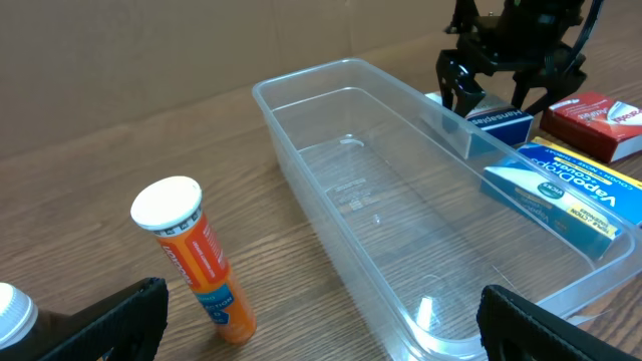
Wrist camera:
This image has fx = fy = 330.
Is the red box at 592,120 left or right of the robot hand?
I'd say right.
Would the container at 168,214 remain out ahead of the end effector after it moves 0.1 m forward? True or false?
False
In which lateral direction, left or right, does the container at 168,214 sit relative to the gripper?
It's left for the container at 168,214.
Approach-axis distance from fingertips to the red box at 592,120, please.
Approximately 27.3 cm.
